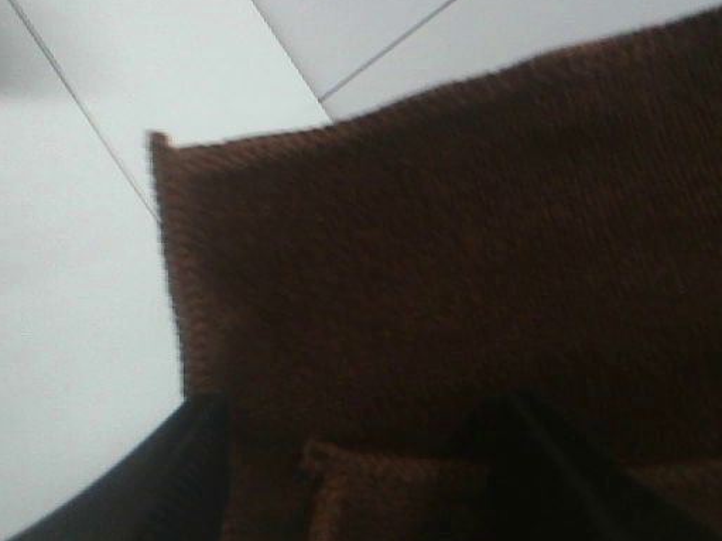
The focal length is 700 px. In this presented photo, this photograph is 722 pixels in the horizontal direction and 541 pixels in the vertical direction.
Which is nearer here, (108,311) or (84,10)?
(108,311)

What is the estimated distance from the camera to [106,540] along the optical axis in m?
0.074

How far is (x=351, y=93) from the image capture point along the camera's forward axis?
977 millimetres

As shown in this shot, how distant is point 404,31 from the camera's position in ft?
3.051

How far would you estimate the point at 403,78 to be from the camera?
37.10 inches

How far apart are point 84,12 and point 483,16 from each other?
0.491m

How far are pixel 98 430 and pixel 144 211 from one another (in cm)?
20.0

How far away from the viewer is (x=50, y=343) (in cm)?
38.8

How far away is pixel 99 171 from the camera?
511 mm

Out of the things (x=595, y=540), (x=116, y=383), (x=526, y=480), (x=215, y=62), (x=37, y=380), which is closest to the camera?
(x=595, y=540)

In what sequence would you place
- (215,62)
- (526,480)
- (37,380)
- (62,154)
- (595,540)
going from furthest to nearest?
(215,62)
(62,154)
(37,380)
(526,480)
(595,540)

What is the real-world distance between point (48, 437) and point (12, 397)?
0.087ft

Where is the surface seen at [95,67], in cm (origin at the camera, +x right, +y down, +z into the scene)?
(-21.5, -16.5, 57.3)

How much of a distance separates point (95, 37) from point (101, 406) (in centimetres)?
34.9

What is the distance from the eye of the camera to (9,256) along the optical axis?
0.397 metres

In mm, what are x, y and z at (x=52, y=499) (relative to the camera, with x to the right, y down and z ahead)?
(-147, 109, 342)

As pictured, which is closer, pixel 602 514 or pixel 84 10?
pixel 602 514

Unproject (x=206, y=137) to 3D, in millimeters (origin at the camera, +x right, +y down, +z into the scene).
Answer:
(-147, -127, 673)

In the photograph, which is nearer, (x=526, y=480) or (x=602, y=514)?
(x=602, y=514)

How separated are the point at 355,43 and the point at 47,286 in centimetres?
65.7

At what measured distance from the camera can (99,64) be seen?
58.0 cm

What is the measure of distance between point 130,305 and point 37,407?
0.113 meters

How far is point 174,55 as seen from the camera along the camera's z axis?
709mm
